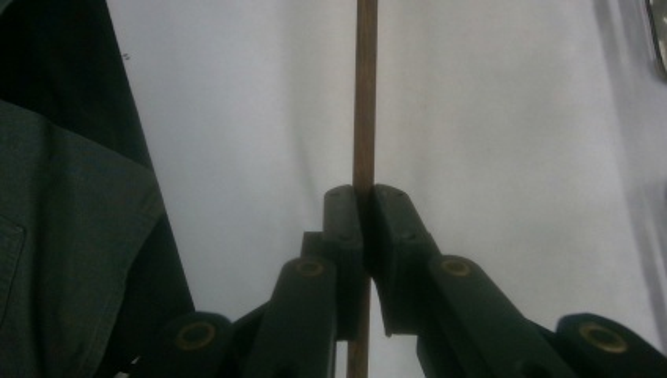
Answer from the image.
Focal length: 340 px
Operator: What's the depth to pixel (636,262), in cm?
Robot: Around 17.3cm.
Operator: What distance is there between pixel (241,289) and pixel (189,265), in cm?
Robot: Around 2.6cm.
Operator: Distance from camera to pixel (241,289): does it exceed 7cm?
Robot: Yes.
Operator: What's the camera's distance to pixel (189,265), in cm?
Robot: Around 15.9cm.
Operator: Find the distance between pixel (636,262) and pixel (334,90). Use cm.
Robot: Around 17.5cm.
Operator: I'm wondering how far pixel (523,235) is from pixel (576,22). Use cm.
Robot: Around 10.7cm.
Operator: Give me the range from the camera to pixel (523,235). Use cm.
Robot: Around 16.9cm.
